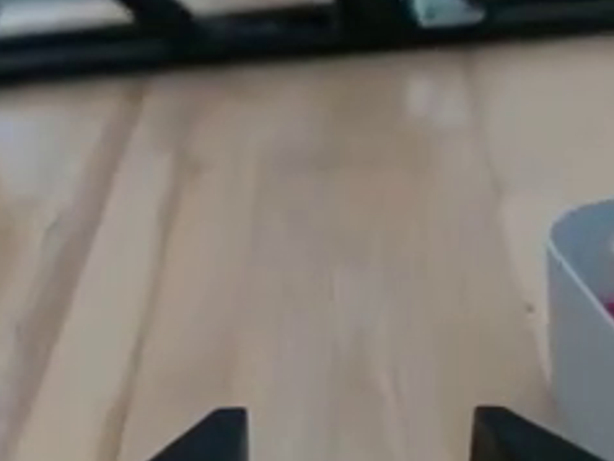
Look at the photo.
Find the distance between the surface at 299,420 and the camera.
Its depth is about 364 mm.

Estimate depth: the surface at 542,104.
Maybe 574 mm.

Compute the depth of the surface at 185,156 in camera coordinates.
Roughly 567 mm from the viewpoint.

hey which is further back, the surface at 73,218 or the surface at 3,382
The surface at 73,218 is the farther one.

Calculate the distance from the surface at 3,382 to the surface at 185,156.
About 217 mm, straight-line.

